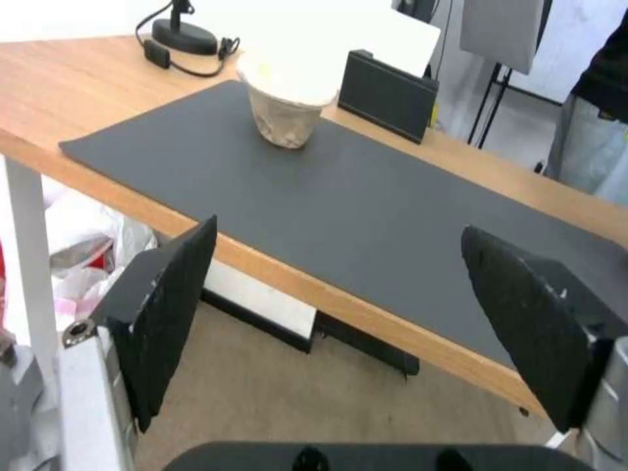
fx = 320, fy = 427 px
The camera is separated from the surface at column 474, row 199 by 0.541 m.
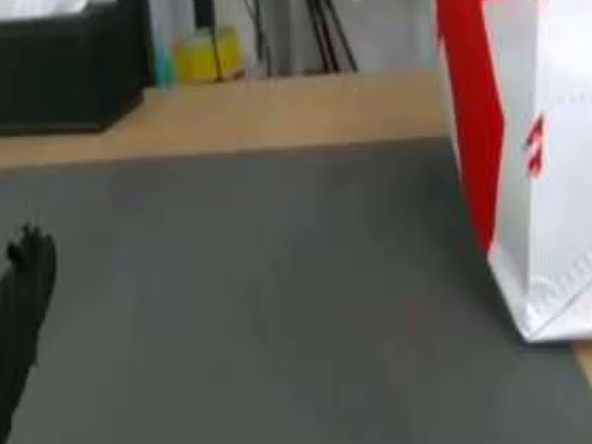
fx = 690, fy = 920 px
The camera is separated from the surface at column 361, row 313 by 0.413 m.
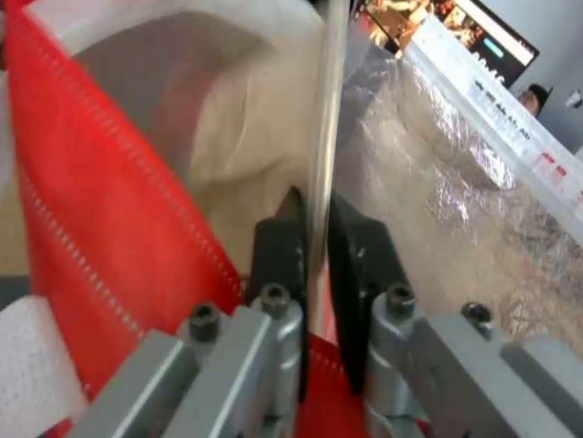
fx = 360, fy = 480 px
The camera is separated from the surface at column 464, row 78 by 0.323 m.
